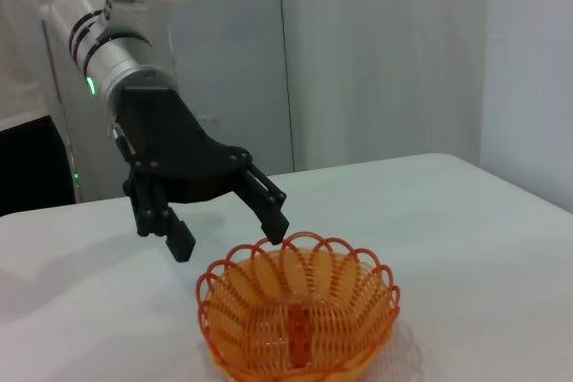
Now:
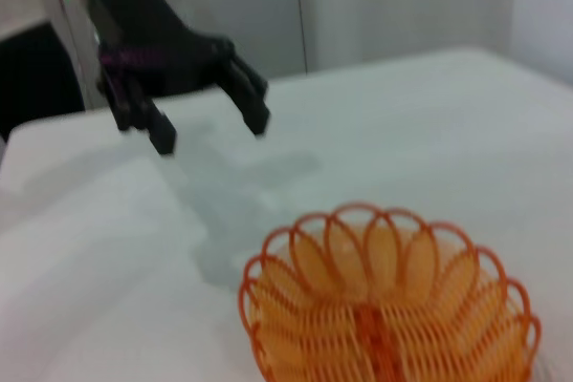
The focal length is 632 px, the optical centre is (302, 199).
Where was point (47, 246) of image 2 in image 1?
[18, 337]
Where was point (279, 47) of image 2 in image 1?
[269, 144]
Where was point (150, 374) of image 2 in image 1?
out of view
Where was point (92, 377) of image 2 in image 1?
out of view
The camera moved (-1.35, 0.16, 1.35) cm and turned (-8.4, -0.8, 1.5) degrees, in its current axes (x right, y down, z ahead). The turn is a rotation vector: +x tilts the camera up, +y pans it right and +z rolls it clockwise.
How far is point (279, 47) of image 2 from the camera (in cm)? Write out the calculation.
In image 1: (269, 144)
Lens distortion: small
With the camera's turn undone = (269, 144) rotated by (8.4, 0.8, -1.5) degrees = (274, 50)
Shift in x = 274 - 279 = -5 px, too small to triangulate
Depth by eye ≈ 202.7 cm
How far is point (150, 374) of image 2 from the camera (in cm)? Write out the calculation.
In image 1: out of view, so can't triangulate
Depth by eye ≈ 34.6 cm
